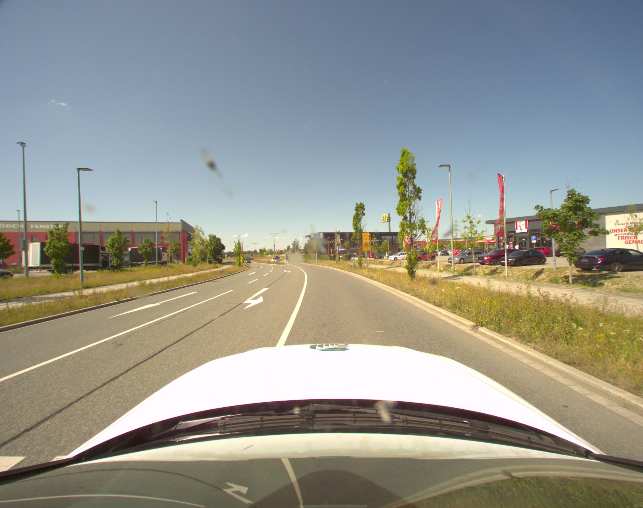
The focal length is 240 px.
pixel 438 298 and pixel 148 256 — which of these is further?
pixel 148 256

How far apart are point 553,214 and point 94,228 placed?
86.3 meters

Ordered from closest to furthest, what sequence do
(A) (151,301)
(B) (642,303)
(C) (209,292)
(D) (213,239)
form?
(B) (642,303) < (A) (151,301) < (C) (209,292) < (D) (213,239)

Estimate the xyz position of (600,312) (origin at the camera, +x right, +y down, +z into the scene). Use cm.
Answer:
(521, 113, 457)

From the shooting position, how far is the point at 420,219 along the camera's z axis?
1152cm

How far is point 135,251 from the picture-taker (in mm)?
38619

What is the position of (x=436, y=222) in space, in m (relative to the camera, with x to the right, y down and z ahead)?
(10.13, -2.76, 22.11)

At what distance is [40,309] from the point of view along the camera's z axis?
7430mm

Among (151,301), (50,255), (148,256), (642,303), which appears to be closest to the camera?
(642,303)

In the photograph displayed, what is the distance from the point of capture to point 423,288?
8.85 meters

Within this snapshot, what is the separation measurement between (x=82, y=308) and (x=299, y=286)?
7.98 metres

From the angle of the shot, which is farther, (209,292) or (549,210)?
(549,210)

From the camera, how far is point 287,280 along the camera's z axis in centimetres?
1556

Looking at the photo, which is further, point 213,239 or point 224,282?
point 213,239

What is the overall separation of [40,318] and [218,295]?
486 centimetres

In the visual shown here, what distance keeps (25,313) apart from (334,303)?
9401 mm

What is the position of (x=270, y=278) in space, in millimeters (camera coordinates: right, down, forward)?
(-3979, 1842, 17064)

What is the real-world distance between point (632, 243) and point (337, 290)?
4228 centimetres

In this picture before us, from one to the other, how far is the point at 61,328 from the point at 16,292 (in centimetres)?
1006

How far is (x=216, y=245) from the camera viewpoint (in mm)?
65260

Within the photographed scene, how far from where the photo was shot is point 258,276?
20.3 metres

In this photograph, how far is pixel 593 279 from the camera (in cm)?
1420

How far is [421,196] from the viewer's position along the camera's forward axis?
1209cm
